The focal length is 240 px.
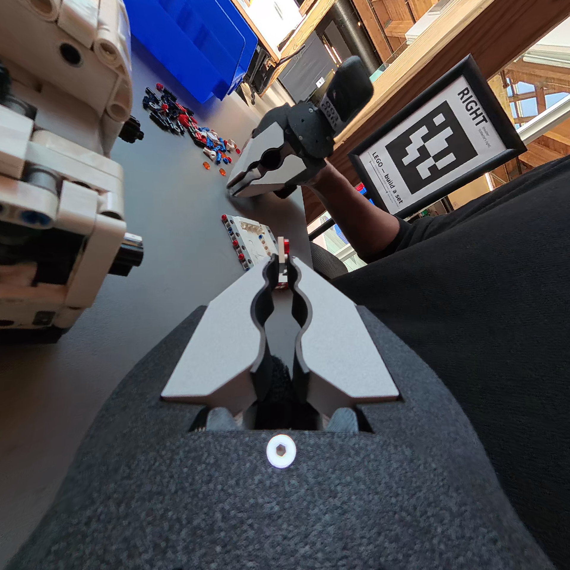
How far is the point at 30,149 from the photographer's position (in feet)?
0.212

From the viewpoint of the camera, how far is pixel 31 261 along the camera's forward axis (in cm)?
7.9

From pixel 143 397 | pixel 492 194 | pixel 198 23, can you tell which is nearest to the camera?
pixel 143 397

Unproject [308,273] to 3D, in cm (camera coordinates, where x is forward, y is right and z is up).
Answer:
(11.7, 1.1, 0.5)

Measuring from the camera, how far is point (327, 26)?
4.783 meters

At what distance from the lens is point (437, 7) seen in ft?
12.103

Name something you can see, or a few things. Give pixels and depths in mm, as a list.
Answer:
- grey table (172, 191): 215 mm

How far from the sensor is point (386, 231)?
1.511 ft

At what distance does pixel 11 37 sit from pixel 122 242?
0.210ft

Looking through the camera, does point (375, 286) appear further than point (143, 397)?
Yes

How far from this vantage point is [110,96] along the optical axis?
0.088 meters

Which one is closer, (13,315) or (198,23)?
(13,315)

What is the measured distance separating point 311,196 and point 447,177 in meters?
0.421

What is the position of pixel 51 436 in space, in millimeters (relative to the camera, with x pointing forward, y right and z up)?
(92, -90, -58)

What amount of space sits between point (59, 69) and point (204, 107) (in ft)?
1.150

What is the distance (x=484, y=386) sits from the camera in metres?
0.194

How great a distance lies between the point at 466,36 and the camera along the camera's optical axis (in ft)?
1.926

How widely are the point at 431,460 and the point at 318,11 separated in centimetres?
545.4
